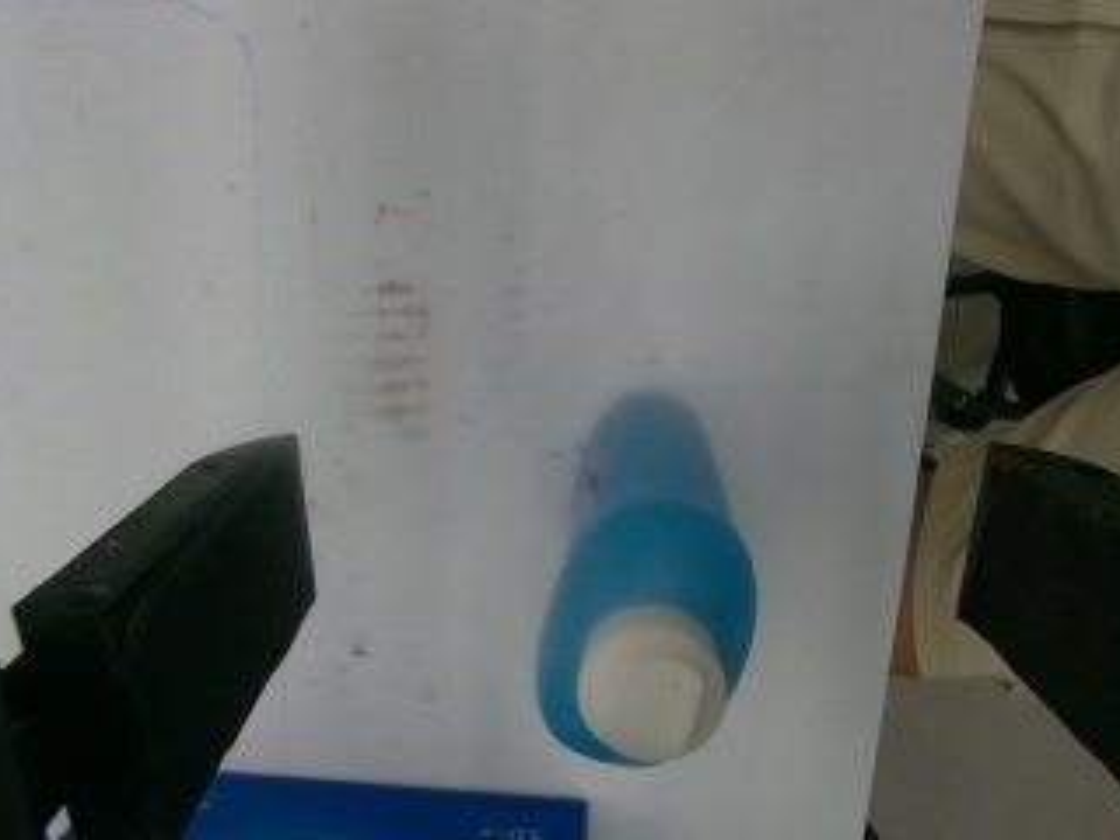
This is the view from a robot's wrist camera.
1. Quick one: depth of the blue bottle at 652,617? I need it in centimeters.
16.6 cm
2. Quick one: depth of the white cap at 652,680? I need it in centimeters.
15.6 cm
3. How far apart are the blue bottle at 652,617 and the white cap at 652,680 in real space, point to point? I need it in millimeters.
15 mm
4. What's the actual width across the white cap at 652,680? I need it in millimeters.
31 mm
